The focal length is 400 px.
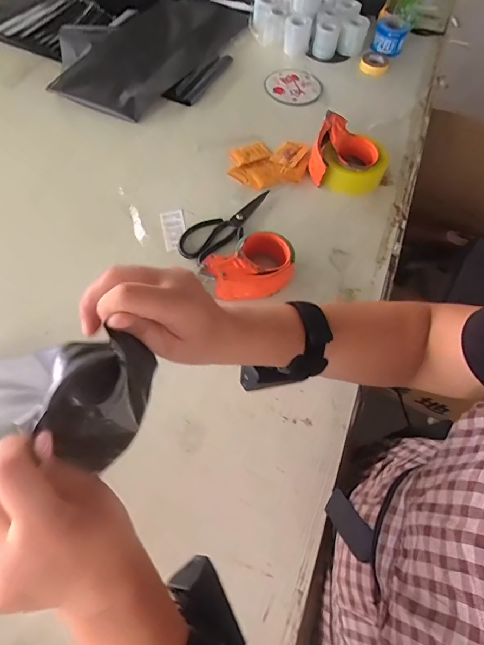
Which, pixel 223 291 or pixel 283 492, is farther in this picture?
pixel 223 291

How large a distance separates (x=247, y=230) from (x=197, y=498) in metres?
0.438

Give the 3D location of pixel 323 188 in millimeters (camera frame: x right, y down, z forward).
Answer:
(162, -268, 780)

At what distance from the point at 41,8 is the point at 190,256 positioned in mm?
857

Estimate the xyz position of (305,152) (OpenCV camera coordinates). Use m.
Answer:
(0.134, -0.362, 0.829)

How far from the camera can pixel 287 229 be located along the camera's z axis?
720 millimetres

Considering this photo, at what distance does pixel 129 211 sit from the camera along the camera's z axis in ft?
2.426

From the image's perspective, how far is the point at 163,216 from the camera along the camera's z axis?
0.727 metres

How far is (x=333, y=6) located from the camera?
1030 mm

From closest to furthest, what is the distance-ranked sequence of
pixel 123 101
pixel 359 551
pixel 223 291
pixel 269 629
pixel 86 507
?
1. pixel 86 507
2. pixel 359 551
3. pixel 269 629
4. pixel 223 291
5. pixel 123 101

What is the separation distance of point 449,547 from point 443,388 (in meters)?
0.165

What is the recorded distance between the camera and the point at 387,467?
0.489 m

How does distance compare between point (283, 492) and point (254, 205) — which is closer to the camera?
point (283, 492)

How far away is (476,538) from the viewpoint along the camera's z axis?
0.779ft

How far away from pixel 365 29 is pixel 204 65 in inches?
17.72

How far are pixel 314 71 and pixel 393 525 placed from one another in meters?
1.041

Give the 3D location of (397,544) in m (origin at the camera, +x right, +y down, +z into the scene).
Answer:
(0.123, 0.175, 0.322)

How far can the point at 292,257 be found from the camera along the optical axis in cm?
63.4

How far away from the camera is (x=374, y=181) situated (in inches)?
29.56

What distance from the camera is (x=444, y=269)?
134.4 centimetres

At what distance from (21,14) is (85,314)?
3.743 ft

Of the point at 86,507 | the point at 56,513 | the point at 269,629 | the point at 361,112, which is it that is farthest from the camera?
the point at 361,112
